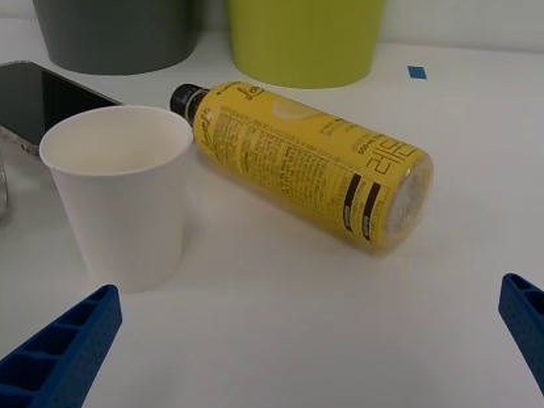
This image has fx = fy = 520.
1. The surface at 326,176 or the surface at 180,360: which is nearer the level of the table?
The surface at 180,360.
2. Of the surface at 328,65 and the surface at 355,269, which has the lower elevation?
The surface at 355,269.
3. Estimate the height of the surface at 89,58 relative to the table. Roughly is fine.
18 mm.
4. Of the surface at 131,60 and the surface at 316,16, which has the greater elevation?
The surface at 316,16.
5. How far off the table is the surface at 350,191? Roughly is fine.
44 mm.
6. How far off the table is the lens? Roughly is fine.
212 mm.
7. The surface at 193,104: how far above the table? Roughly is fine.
43 mm.
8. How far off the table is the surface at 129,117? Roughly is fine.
79 mm.
